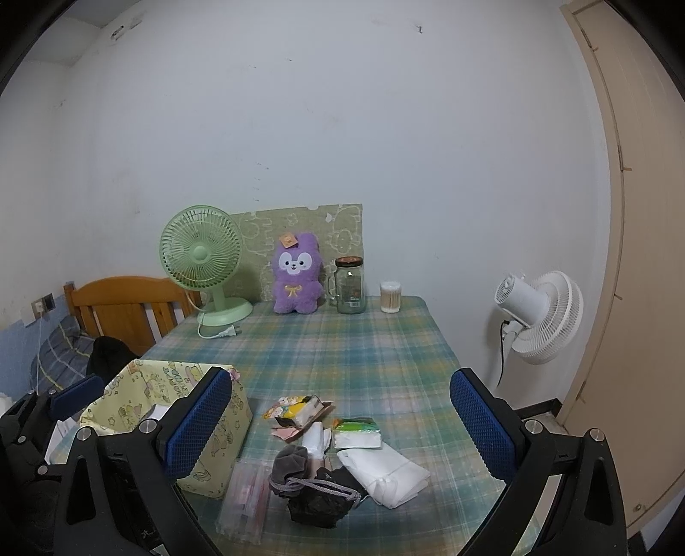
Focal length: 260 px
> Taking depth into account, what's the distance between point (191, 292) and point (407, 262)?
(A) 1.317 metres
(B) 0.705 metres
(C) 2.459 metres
B
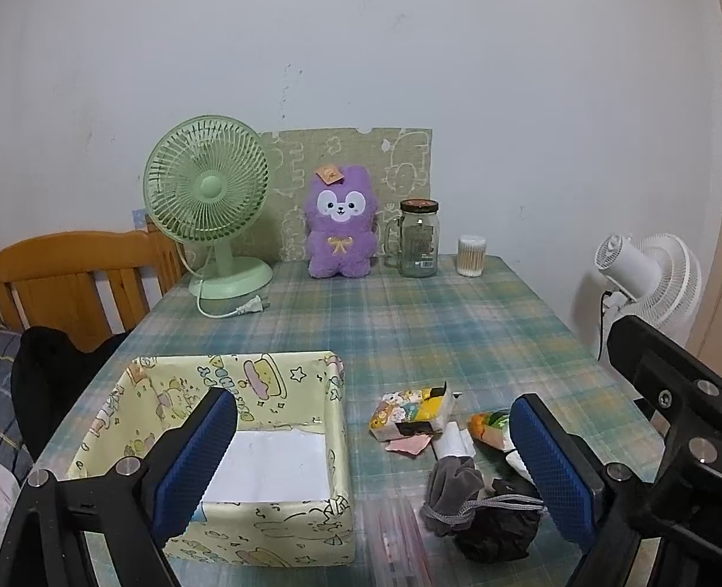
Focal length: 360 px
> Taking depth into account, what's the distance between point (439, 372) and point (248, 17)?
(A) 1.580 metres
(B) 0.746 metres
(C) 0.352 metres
B
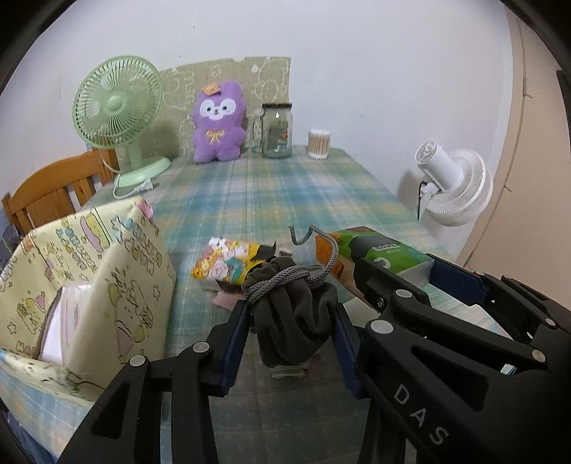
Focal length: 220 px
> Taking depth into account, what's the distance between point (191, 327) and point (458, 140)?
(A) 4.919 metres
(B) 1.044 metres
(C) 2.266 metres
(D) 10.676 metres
B
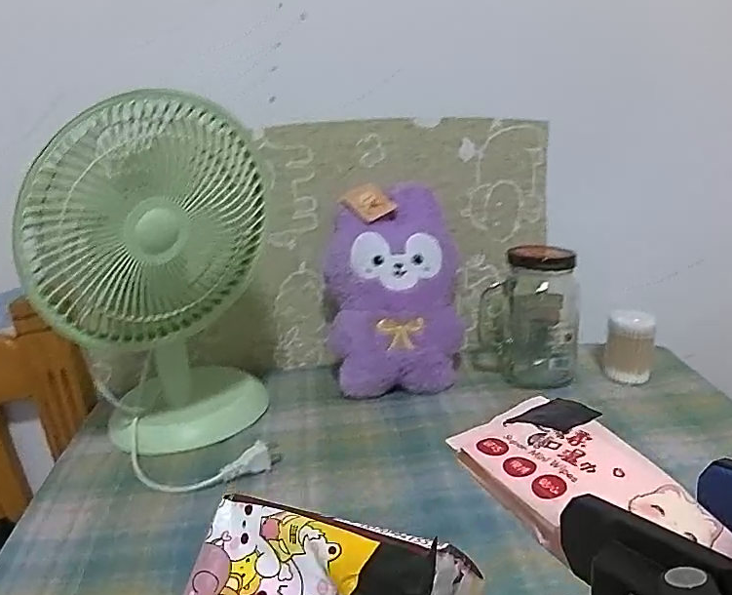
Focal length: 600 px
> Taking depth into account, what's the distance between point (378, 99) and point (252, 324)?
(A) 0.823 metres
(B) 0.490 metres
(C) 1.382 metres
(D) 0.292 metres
D
